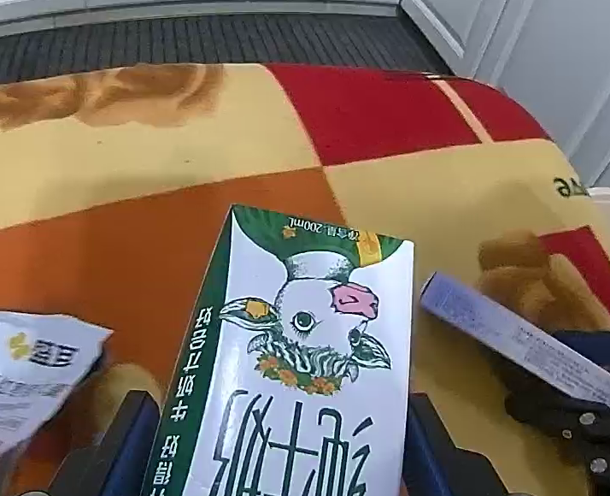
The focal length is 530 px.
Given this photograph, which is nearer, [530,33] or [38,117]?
[38,117]

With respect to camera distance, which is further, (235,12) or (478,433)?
(235,12)

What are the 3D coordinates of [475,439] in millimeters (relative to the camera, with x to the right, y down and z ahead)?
(81, 88, 226)

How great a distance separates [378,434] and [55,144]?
278 mm

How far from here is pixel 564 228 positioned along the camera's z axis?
324 millimetres

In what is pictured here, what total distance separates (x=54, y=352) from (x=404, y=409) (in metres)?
0.158

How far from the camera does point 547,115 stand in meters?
0.997

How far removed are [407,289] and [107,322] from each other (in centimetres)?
16.3

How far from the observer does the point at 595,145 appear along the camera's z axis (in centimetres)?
87.6

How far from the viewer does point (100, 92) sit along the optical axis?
32.7cm

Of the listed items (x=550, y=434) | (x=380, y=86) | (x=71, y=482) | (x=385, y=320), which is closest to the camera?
(x=71, y=482)

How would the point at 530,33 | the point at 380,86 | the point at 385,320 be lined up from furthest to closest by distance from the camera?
the point at 530,33
the point at 380,86
the point at 385,320

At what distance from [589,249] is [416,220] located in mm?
128

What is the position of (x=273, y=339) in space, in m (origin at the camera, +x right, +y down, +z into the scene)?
(-0.006, 0.018, 0.104)

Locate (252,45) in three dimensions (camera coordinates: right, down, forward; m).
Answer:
(-0.134, -0.537, 1.323)

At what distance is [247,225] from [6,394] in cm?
13.9

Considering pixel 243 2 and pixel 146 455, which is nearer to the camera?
pixel 146 455

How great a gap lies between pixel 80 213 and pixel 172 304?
7.8cm

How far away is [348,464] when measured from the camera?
0.296 ft

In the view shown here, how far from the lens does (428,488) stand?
0.087 meters

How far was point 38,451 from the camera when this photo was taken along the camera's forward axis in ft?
0.617

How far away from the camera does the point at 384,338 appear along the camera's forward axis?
0.360 ft

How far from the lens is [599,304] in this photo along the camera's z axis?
0.953ft
